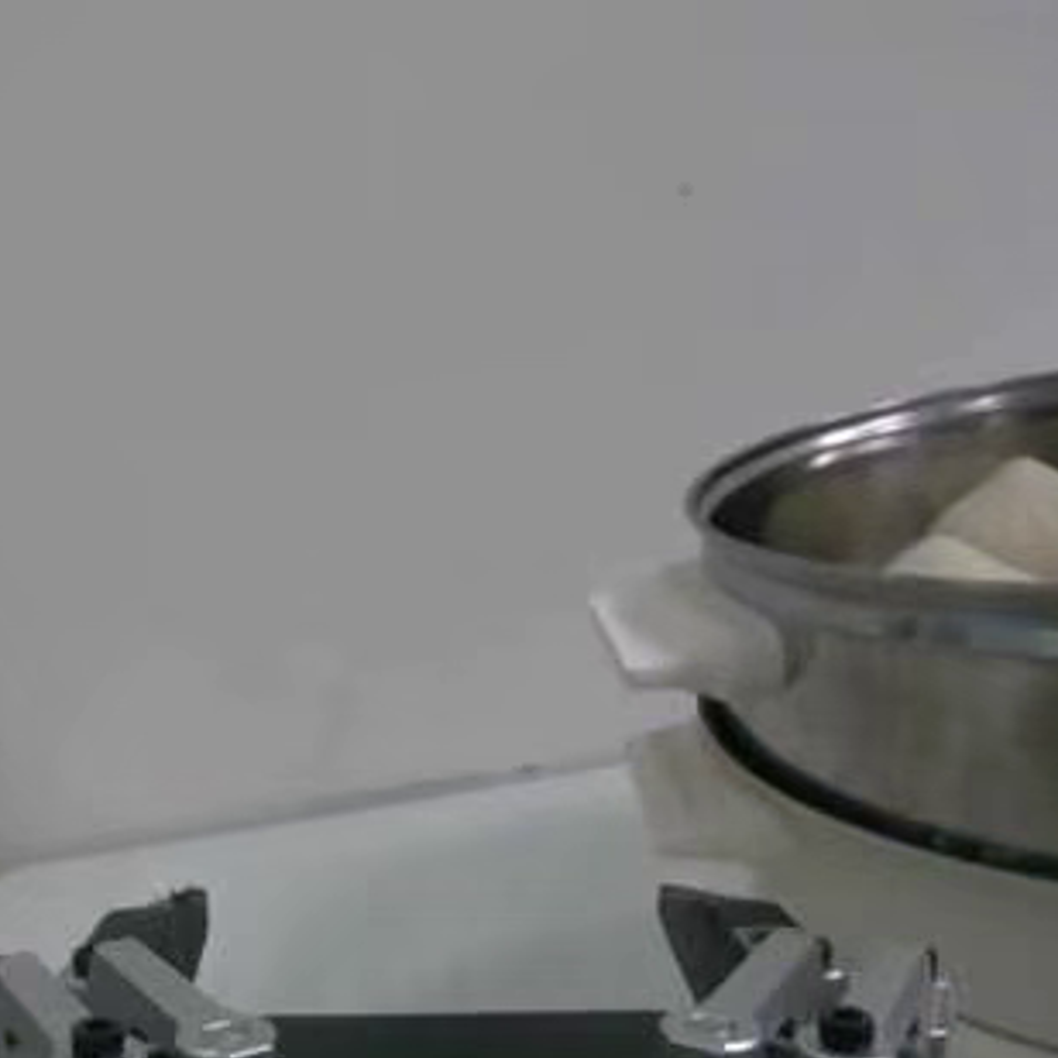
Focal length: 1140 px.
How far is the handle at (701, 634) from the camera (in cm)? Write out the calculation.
Physical span: about 4.2 cm
Edges: (615, 665), (758, 615)
Span in pixels = sqrt((758 - 615)^2 + (665 - 615)^2) = 151 px
Distance from the camera = focal length * physical span / span in pixels = 1140 * 4.2 / 151 = 31.7 cm
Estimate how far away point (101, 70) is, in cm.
59.1
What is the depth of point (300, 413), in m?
0.646
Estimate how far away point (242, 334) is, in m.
0.633
